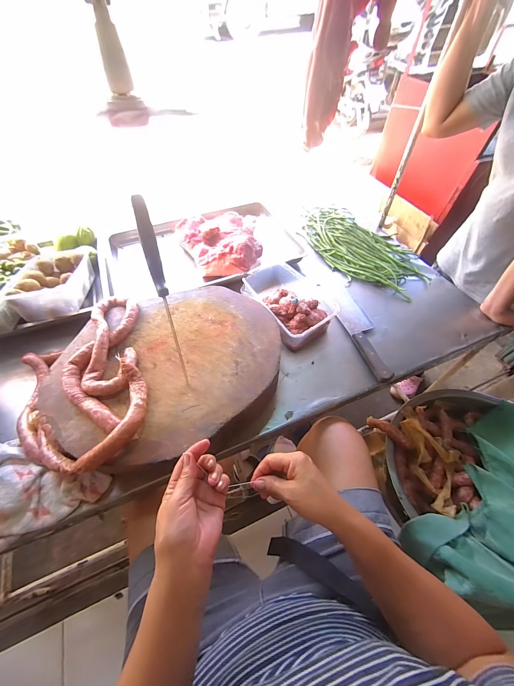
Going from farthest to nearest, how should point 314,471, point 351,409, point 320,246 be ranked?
point 351,409 → point 320,246 → point 314,471

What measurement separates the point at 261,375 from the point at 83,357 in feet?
1.152

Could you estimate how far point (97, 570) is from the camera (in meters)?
0.981

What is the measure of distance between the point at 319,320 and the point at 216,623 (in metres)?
0.568

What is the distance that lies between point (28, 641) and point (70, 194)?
158.7 cm

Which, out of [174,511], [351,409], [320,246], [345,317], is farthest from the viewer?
[351,409]

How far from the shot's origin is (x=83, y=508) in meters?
0.482

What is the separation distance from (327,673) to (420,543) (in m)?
0.439

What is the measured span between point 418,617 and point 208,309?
1.964 ft

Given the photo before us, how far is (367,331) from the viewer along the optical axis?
2.339ft

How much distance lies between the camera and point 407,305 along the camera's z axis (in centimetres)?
78.1

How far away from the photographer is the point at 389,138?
59.08 inches

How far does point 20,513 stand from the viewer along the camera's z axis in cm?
45.3

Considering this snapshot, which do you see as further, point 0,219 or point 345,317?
point 0,219

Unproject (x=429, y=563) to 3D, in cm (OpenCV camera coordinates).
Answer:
(34.1, 43.4, 53.6)

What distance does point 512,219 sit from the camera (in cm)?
67.8

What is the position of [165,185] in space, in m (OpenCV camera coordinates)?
(-0.440, -0.758, 1.307)

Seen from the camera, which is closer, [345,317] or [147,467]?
[147,467]

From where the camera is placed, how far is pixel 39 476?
18.97 inches

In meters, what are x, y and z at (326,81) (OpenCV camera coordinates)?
(0.148, -0.561, 0.583)

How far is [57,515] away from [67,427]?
15.0 centimetres

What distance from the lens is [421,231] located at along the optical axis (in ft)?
4.795
